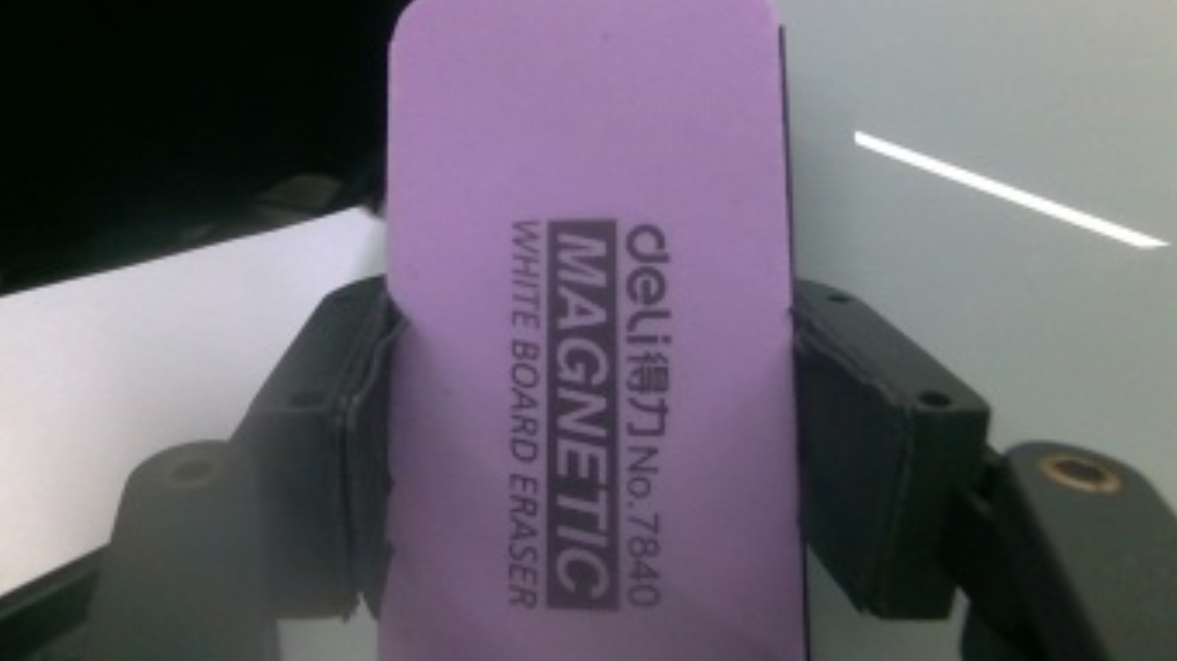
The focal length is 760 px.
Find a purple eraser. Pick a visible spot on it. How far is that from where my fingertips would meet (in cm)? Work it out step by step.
Where the fingertips would meet: at (574, 330), depth: about 11.2 cm
Purple eraser: at (593, 572), depth: about 7.9 cm
Ahead = object depth - fingertip depth = 7.9 - 11.2 = -3.3 cm
Right of the fingertips: about -0.1 cm
Down from the fingertips: about 2.4 cm
Straight-line distance = sqrt(ahead^2 + right^2 + down^2) = sqrt((-3.3)^2 + (-0.1)^2 + 2.4^2) = 4.1 cm
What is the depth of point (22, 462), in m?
0.32
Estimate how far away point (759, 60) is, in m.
0.08
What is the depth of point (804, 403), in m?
0.08
